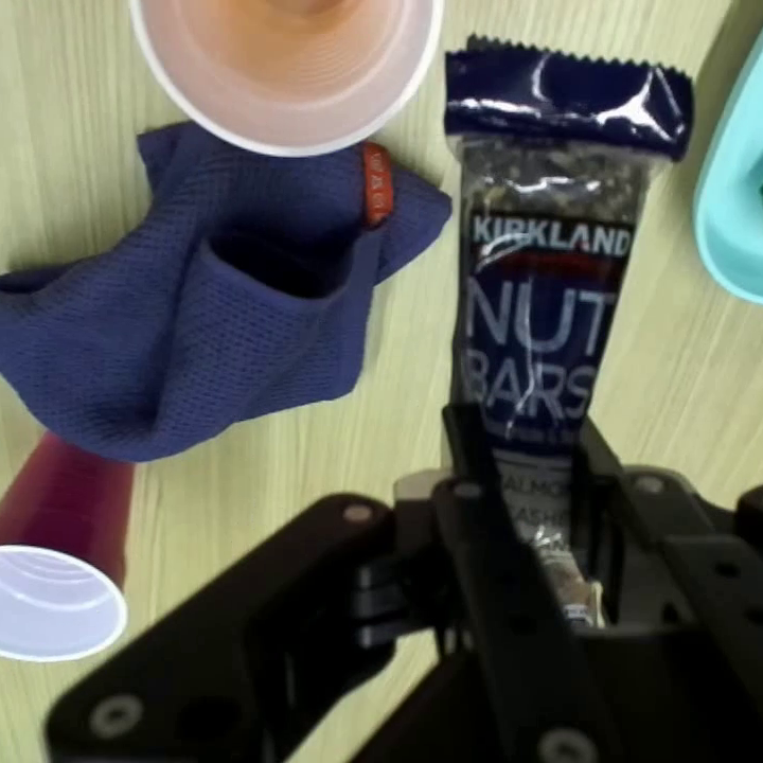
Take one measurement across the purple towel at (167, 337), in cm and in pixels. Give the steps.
Physical size ≈ 20.5 cm
Opposite edges: (63, 437), (361, 153)
Apparent size = √((361 - 63)² + (437 - 153)²) = 412 px
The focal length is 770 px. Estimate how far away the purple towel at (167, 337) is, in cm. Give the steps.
Distance from the camera = focal length · physical size / apparent size = 770 · 20.5 / 412 = 38.3 cm
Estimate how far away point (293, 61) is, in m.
0.304
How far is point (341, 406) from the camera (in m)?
0.474
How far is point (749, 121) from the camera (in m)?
0.377
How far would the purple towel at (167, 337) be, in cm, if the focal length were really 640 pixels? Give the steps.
Distance from the camera = focal length · physical size / apparent size = 640 · 20.5 / 412 = 31.8 cm
